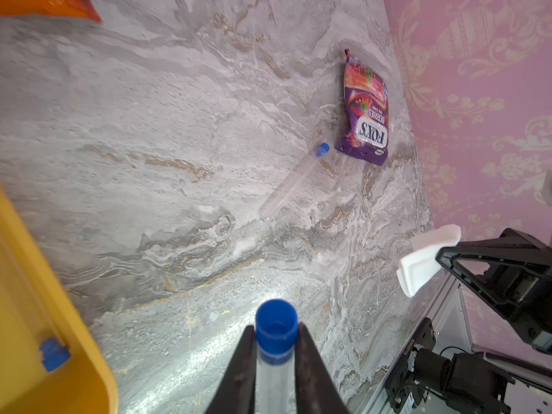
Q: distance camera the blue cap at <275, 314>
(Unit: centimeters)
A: The depth is 9 centimeters.
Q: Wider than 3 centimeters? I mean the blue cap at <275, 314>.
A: no
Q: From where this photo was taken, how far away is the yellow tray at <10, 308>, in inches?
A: The camera is 7 inches from the yellow tray at <10, 308>.
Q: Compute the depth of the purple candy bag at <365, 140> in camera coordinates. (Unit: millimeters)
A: The depth is 406 millimeters.
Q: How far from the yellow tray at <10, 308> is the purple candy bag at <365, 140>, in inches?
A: My estimate is 18 inches.
